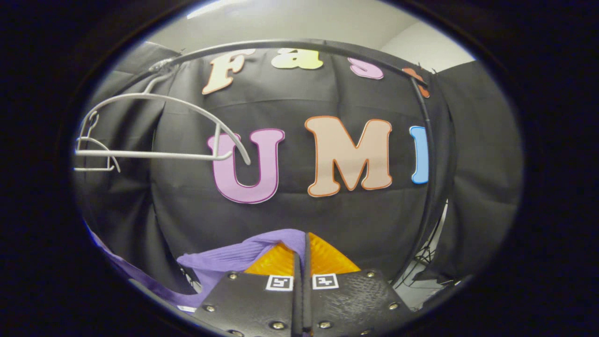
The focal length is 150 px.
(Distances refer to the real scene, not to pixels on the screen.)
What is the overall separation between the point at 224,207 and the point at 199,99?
0.519 metres

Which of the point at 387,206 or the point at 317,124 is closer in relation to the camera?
the point at 317,124

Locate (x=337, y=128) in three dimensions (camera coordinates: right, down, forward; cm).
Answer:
(11.7, -16.0, 45.3)

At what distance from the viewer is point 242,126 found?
0.467 metres

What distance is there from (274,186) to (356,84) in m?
0.569

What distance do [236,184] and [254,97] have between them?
0.359m

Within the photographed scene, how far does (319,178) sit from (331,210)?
135 millimetres

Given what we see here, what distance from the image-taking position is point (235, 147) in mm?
474

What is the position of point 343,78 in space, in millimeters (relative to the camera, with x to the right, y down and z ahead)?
(182, -452, 500)

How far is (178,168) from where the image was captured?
45.4cm

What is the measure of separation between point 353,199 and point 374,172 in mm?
132

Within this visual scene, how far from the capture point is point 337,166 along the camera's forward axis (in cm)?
47.0

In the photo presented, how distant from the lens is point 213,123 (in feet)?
1.603

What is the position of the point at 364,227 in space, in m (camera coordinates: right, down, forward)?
(0.239, 0.234, 0.494)

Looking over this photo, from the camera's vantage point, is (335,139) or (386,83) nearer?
(335,139)

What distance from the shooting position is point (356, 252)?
495 mm

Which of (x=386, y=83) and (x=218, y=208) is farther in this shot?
(x=386, y=83)

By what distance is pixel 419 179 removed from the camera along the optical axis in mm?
493

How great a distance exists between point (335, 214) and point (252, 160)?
347 millimetres

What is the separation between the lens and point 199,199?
45.8 cm

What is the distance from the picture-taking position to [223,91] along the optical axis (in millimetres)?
463
